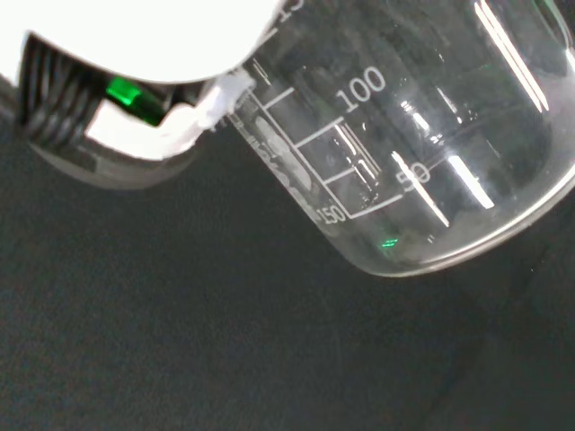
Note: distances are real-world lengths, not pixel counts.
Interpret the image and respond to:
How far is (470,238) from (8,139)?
0.184m

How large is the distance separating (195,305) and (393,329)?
0.111 metres

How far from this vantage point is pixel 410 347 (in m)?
0.307

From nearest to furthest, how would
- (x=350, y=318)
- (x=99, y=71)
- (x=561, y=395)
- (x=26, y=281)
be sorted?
(x=99, y=71) < (x=26, y=281) < (x=350, y=318) < (x=561, y=395)

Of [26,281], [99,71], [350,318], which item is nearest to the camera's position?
[99,71]

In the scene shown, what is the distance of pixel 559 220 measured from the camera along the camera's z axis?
33.5cm

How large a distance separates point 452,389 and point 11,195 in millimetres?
253

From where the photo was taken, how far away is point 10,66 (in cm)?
13.2

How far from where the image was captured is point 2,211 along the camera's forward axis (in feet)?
0.746

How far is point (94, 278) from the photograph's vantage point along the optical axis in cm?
24.3

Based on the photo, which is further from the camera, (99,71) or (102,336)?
(102,336)

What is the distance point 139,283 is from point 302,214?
0.085m

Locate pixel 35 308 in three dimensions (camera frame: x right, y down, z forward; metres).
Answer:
(-0.108, 0.039, 0.236)

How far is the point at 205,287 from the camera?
0.262 m

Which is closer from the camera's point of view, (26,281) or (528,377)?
(26,281)

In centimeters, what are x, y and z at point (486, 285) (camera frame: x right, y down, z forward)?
(11.4, 4.1, 32.2)

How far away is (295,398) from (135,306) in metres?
0.096

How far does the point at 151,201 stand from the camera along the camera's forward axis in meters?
0.249

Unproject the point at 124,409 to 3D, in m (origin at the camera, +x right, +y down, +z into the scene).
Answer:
(-0.076, 0.089, 0.253)

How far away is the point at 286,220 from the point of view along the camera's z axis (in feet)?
0.896

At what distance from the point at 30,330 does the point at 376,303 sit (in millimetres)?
168

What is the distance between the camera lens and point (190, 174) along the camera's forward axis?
0.832ft

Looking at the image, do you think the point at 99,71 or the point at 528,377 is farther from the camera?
the point at 528,377
